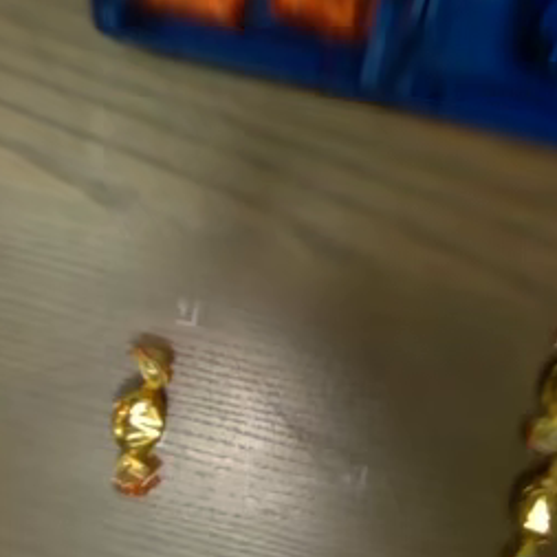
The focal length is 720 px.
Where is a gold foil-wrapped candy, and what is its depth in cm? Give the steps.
Position in the image: (139, 410)
Opposite edges: (131, 493), (148, 338)
Span in pixels = √((148 − 131)² + (493 − 338)²) = 156 px
True span ≈ 6.1 cm
Depth = focal length × true span / span in pixels = 720 × 6.1 / 156 = 28.2 cm
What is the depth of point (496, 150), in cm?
28.4
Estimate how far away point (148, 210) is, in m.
0.284
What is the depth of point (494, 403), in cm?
28.6
